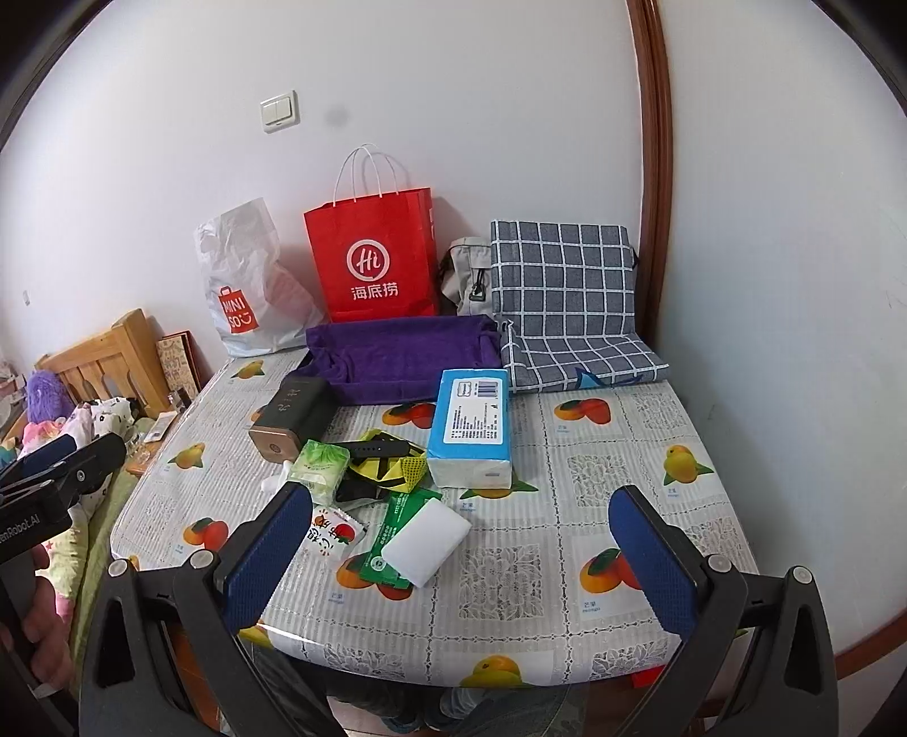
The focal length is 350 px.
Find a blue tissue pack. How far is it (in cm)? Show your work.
Pixel: (470, 426)
Edges: (431, 428), (509, 428)
Span in pixels = 509 - 431 = 78 px
Actual span: about 8.7 cm
Distance = focal length * actual span / span in pixels = 350 * 8.7 / 78 = 39.0 cm
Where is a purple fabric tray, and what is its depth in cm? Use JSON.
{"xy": [373, 361], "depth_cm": 60.7}
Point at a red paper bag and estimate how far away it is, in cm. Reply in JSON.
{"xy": [373, 246], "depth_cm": 59.8}
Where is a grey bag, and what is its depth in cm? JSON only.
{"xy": [467, 262], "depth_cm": 63.5}
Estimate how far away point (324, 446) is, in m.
0.38
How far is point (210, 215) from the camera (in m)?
0.63
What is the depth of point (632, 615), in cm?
24.5
